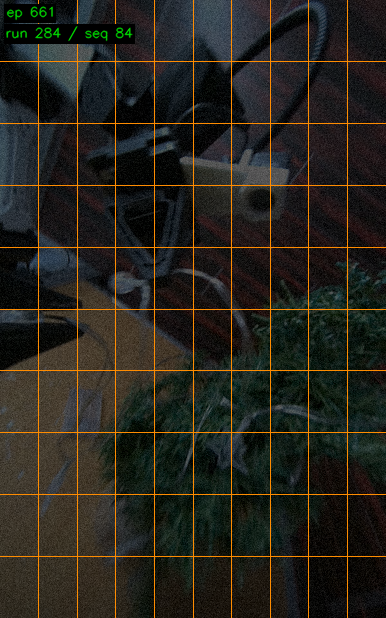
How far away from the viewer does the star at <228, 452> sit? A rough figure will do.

~16 cm

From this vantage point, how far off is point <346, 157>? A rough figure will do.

~52 cm

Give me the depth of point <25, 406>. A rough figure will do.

~34 cm

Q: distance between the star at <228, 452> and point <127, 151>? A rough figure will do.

~23 cm

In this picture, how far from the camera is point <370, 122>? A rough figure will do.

~49 cm

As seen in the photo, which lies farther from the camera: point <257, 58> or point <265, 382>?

point <257, 58>

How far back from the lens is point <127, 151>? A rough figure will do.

~15 cm

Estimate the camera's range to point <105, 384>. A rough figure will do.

~45 cm

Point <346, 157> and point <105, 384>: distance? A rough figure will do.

~74 cm

